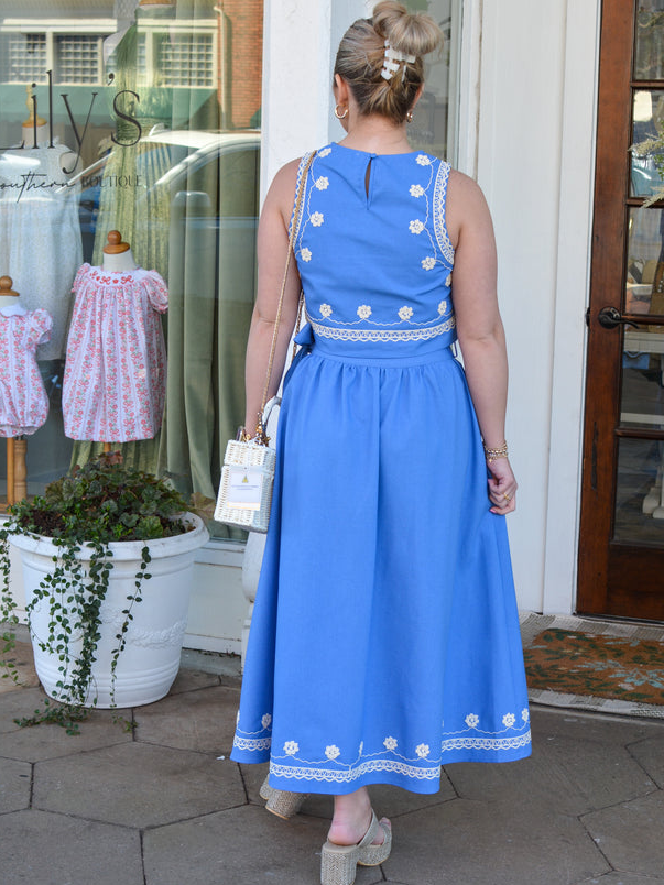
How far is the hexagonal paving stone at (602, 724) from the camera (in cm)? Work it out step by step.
Endpoints: (531, 732), (661, 727)
Physical size ≈ 36.2 cm
Apparent size = √((661 - 531)² + (732 - 727)²) = 130 px
Focal length ≈ 1240 px
Distance = focal length · physical size / apparent size = 1240 · 36.2 / 130 = 345.3 cm
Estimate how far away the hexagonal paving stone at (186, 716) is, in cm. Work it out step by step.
Endpoints: (134, 716), (235, 716)
Physical size ≈ 28.1 cm
Apparent size = 235 - 134 = 101 px
Distance = focal length · physical size / apparent size = 1240 · 28.1 / 101 = 345.0 cm
